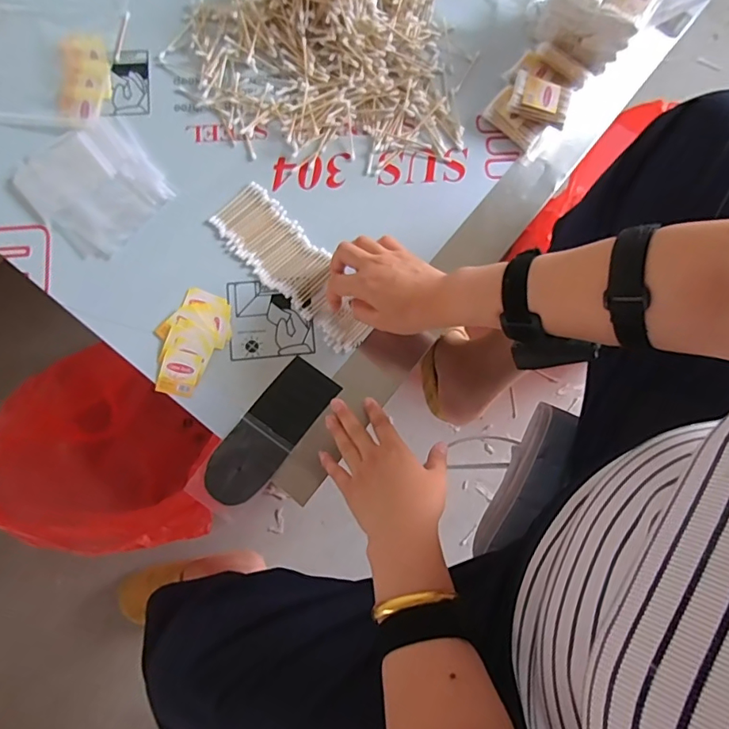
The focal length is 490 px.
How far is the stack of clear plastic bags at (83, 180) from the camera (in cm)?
55.1
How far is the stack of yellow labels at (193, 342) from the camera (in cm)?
52.6
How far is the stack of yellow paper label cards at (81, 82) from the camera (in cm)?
57.9
